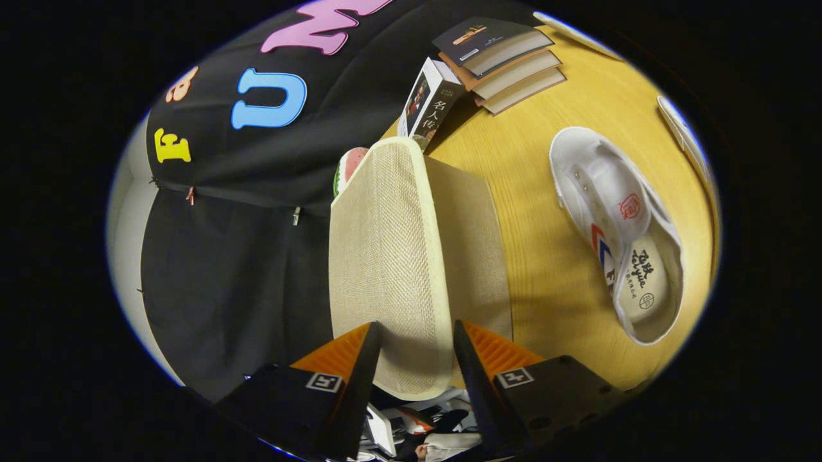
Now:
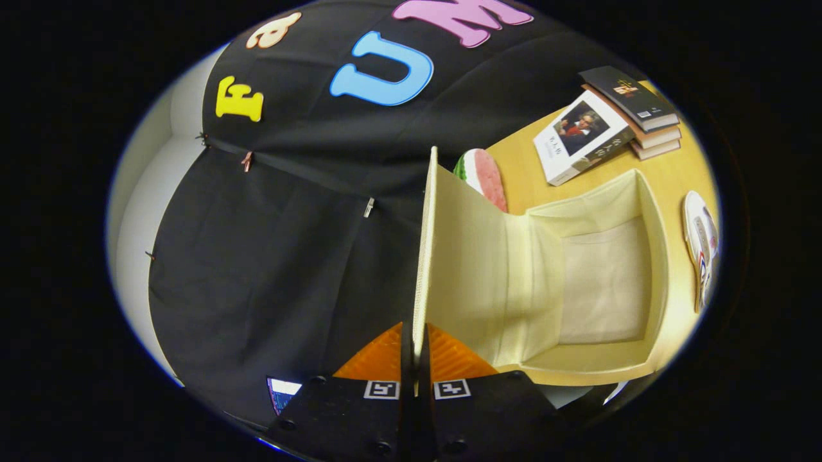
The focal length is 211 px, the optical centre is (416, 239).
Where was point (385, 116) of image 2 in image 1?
[283, 135]
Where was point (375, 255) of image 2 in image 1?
[307, 257]
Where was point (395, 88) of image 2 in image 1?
[281, 110]
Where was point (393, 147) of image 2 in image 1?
[297, 159]
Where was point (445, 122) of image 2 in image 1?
[334, 127]
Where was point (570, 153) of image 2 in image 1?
[409, 133]
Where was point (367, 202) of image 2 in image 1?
[294, 211]
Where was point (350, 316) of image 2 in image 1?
[297, 314]
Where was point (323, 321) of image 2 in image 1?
[276, 322]
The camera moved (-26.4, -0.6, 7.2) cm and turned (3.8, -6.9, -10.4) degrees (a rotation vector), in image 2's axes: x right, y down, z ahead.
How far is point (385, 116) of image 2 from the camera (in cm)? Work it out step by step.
Match in image 1: (283, 135)
Lens distortion: too large to triangulate
Estimated depth: about 66.2 cm
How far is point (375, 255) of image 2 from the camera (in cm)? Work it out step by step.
Match in image 1: (307, 257)
Lens distortion: too large to triangulate
Estimated depth: about 96.5 cm
